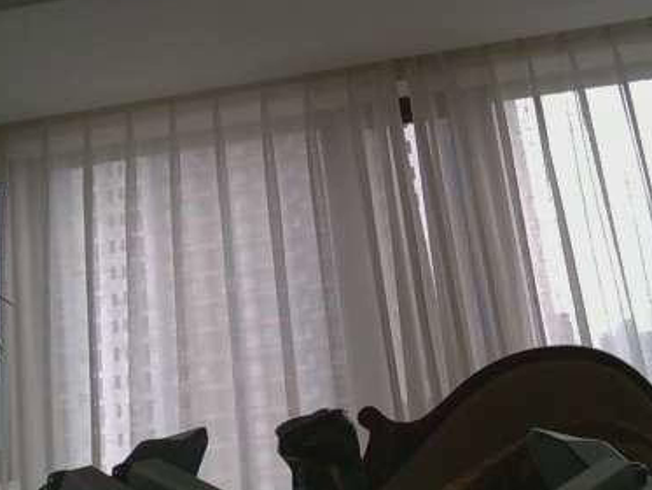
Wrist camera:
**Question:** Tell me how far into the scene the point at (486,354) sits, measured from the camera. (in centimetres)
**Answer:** Depth: 248.7 cm.

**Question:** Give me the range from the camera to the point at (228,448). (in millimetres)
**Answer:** Roughly 2497 mm from the viewpoint.

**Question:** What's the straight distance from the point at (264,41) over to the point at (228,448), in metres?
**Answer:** It's about 1.466 m.

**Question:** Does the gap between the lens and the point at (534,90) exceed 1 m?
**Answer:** Yes

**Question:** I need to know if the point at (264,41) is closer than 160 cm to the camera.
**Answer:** No

